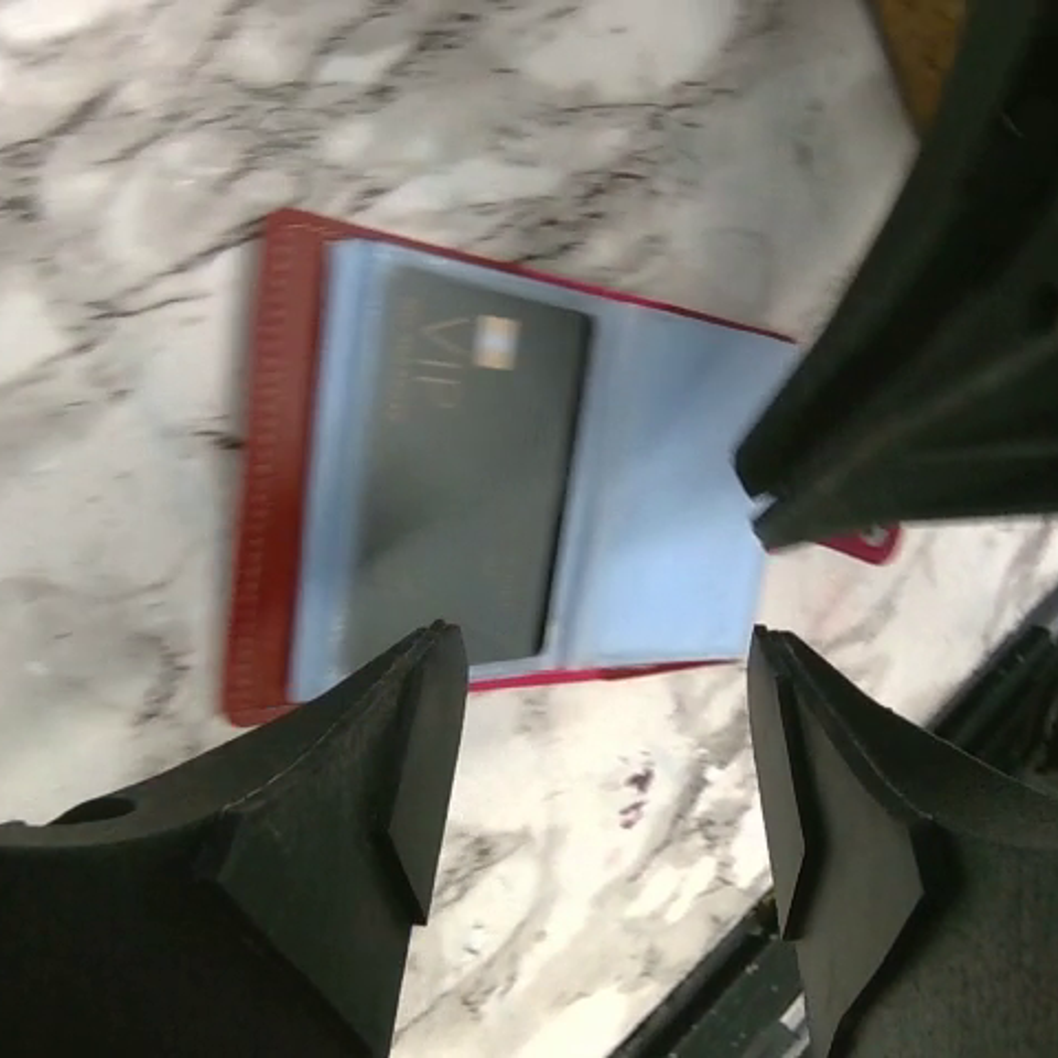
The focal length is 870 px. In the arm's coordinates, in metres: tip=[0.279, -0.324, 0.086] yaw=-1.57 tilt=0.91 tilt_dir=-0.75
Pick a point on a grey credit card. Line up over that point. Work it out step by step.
Grey credit card: pixel (472, 402)
Where the gripper would land: (435, 571)
Error right in the picture ≈ 0.010 m
Error up in the picture ≈ 0.037 m
Picture right, in the arm's axes = (cos(yaw), sin(yaw)) = (cos(-1.57), sin(-1.57)) = (0.001, -1.000)
Picture up, in the arm's axes = (-sin(yaw), cos(yaw)) = (1.000, 0.001)
Move = error right × picture right + error up × picture up = 0.010 × (0.001, -1.000) + 0.037 × (1.000, 0.001) = (0.037, -0.010) m
New position = tip + move = (0.279, -0.324) + (0.037, -0.010) = (0.316, -0.334) m
Length of the move = √(0.037² + (-0.010)²) = 0.038 m
Already lined up (within 0.02 m)? 0.038 ≥ 0.02, so no
